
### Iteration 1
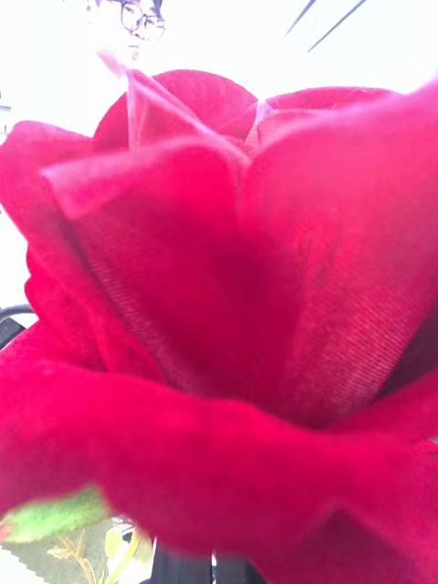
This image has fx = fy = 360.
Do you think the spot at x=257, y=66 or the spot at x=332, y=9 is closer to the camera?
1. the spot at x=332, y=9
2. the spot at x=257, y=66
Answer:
1. the spot at x=332, y=9
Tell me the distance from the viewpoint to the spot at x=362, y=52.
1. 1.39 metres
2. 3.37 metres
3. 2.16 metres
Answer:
2. 3.37 metres
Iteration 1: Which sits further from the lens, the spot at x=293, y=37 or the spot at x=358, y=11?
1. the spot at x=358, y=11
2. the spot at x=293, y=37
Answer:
2. the spot at x=293, y=37
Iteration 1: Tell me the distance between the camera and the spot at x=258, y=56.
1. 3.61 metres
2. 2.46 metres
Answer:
1. 3.61 metres

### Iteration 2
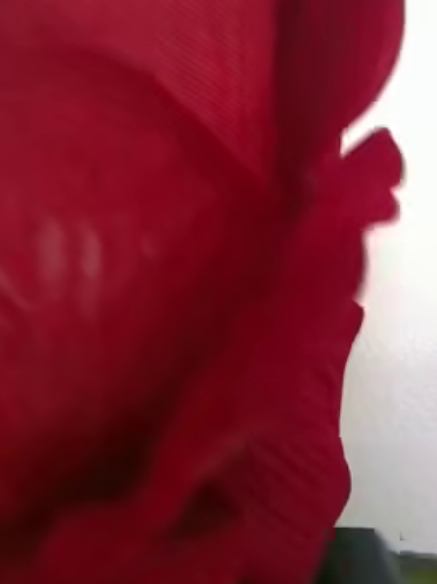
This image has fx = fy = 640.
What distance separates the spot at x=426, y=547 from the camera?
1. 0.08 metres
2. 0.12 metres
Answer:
2. 0.12 metres

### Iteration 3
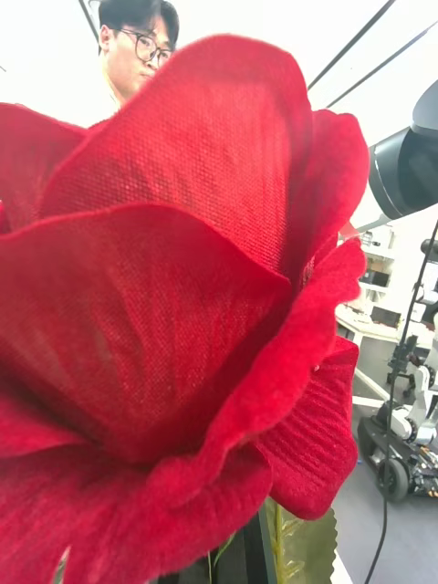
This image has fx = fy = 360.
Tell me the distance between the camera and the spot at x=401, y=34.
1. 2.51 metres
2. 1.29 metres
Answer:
1. 2.51 metres
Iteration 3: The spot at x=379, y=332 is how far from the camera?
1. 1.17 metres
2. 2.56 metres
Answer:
2. 2.56 metres
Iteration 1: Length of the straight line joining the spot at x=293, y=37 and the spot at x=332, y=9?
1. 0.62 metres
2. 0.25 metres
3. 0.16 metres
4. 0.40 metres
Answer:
1. 0.62 metres
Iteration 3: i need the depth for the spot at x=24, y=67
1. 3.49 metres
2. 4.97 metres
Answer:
1. 3.49 metres
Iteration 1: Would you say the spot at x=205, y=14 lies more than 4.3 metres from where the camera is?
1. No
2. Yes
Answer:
1. No
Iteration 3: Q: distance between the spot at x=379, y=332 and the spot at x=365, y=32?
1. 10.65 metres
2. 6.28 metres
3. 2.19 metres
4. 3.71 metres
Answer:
3. 2.19 metres
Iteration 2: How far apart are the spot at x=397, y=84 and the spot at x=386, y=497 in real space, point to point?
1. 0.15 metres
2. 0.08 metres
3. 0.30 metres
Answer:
2. 0.08 metres
